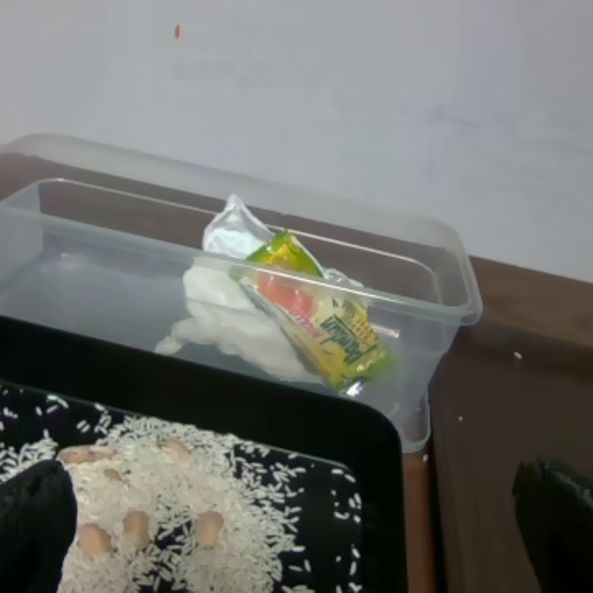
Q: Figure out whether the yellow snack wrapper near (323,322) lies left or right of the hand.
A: Right
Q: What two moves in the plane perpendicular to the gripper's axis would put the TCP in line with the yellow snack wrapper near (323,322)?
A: Right: 1.7 centimeters / down: 7.1 centimeters
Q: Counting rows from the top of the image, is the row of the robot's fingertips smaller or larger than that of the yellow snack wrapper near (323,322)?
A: Larger
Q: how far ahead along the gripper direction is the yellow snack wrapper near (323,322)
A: About 19.1 centimeters
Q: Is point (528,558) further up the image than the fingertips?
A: No
